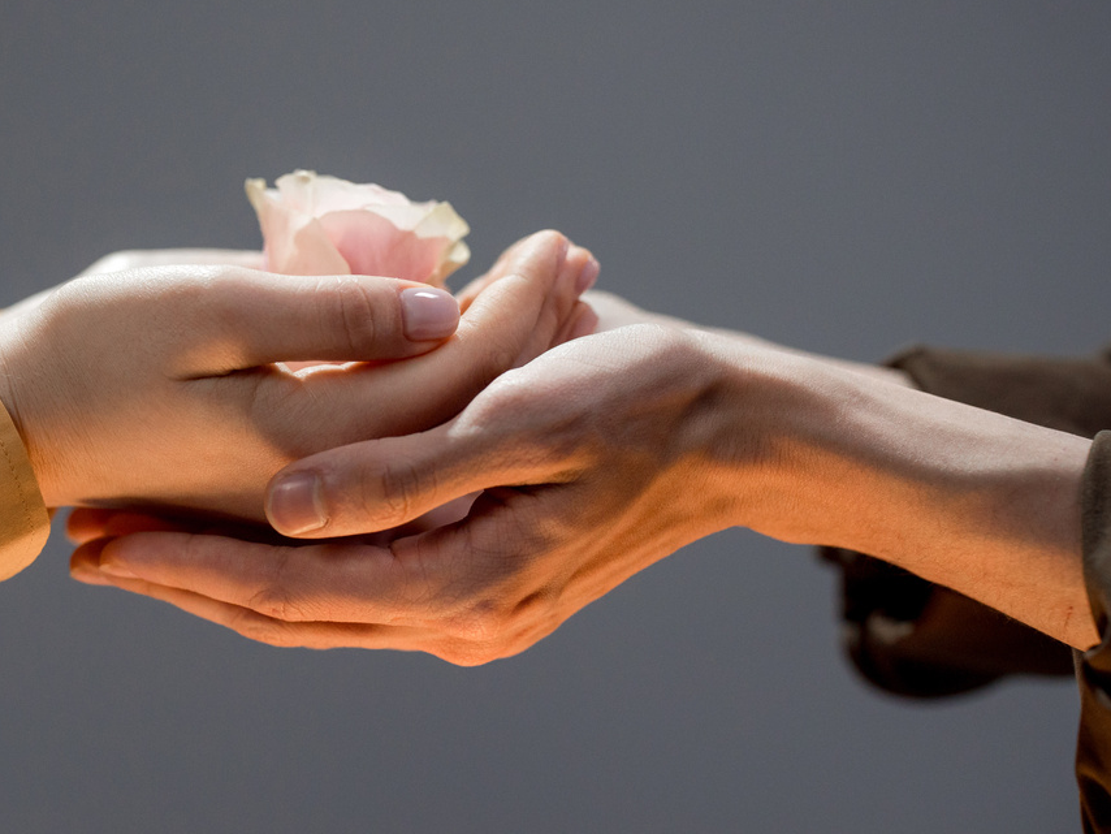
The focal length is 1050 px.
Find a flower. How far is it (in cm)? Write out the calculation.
Position in the image: (354, 229)
Edge pixels: (253, 206), (470, 251)
Size in the image = √((470 − 253)² + (251 − 206)²) = 222 px
Real size ≈ 5.5 cm
Depth = focal length × real size / size in the image = 1050 × 5.5 / 222 = 26.0 cm
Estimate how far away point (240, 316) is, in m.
0.226
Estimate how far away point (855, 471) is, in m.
0.244
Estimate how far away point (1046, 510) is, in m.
0.228
